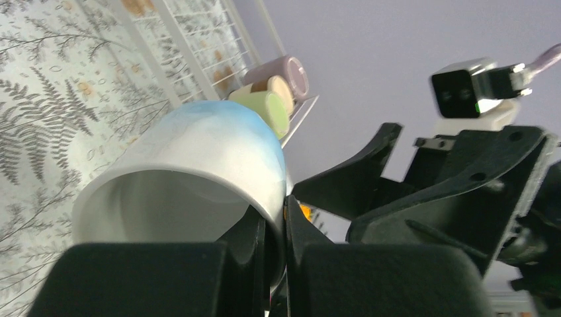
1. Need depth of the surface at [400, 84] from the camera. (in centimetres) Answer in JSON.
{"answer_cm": 59.8}
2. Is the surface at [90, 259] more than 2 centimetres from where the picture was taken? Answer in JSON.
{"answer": true}
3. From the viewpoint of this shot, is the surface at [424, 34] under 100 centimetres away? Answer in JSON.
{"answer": true}
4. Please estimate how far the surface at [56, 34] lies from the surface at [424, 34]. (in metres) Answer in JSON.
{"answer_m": 0.586}
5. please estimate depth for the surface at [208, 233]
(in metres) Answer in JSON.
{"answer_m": 0.163}
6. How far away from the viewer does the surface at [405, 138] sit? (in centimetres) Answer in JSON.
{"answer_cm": 63.4}
